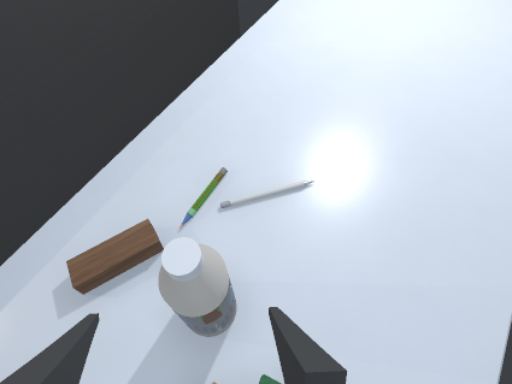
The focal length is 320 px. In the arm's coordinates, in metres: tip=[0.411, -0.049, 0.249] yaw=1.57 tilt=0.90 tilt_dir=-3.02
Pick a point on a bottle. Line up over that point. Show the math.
Bottle: at (196, 287)
Spot straight below the gripper: (226, 363)
Gap right in the picture ≈ -0.008 m
Gap up in the picture ≈ 0.038 m
Picture right, in the arm's axes = (cos(yaw), sin(yaw)) = (cos(1.57), sin(1.57)) = (0.001, 1.000)
Picture up, in the arm's axes = (-sin(yaw), cos(yaw)) = (-1.000, 0.001)
Move = gap right × picture right + gap up × picture up = -0.008 × (0.001, 1.000) + 0.038 × (-1.000, 0.001) = (-0.038, -0.008) m
Target = tip + move = (0.411, -0.049) + (-0.038, -0.008) = (0.373, -0.057) m
Length of the move = √((-0.038)² + (-0.008)²) = 0.039 m
Already lined up (within 0.02 m)? 0.039 ≥ 0.02, so no
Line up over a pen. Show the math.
Pen: at (204, 195)
Spot straight below the gripper: (226, 363)
Gap right in the picture ≈ -0.017 m
Gap up in the picture ≈ 0.195 m
Picture right, in the arm's axes = (cos(yaw), sin(yaw)) = (cos(1.57), sin(1.57)) = (0.001, 1.000)
Picture up, in the arm's axes = (-sin(yaw), cos(yaw)) = (-1.000, 0.001)
Move = gap right × picture right + gap up × picture up = -0.017 × (0.001, 1.000) + 0.195 × (-1.000, 0.001) = (-0.195, -0.017) m
Target = tip + move = (0.411, -0.049) + (-0.195, -0.017) = (0.216, -0.066) m
Length of the move = √((-0.195)² + (-0.017)²) = 0.196 m
Already lined up (within 0.02 m)? 0.196 ≥ 0.02, so no
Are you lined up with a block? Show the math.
Block: at (113, 257)
Spot straight below the gripper: (226, 363)
Gap right in the picture ≈ -0.122 m
Gap up in the picture ≈ 0.112 m
Picture right, in the arm's axes = (cos(yaw), sin(yaw)) = (cos(1.57), sin(1.57)) = (0.001, 1.000)
Picture up, in the arm's axes = (-sin(yaw), cos(yaw)) = (-1.000, 0.001)
Move = gap right × picture right + gap up × picture up = -0.122 × (0.001, 1.000) + 0.112 × (-1.000, 0.001) = (-0.112, -0.122) m
Target = tip + move = (0.411, -0.049) + (-0.112, -0.122) = (0.299, -0.171) m
Length of the move = √((-0.112)² + (-0.122)²) = 0.166 m
Lined up (within 0.02 m)? 0.166 ≥ 0.02, so no
